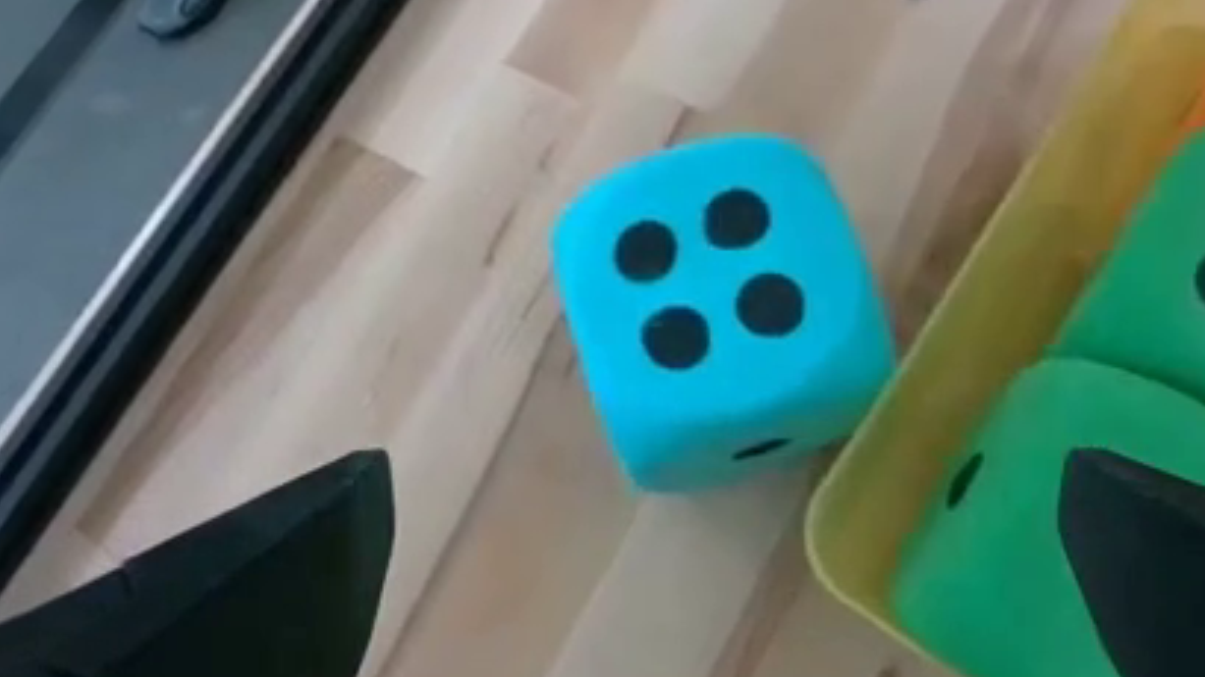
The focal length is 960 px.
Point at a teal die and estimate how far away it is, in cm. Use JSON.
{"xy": [717, 292], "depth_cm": 24.7}
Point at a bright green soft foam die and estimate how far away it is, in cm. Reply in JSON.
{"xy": [985, 598], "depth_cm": 20.9}
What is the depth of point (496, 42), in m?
0.377
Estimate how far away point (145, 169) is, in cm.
143.8
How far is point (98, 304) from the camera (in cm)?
34.7
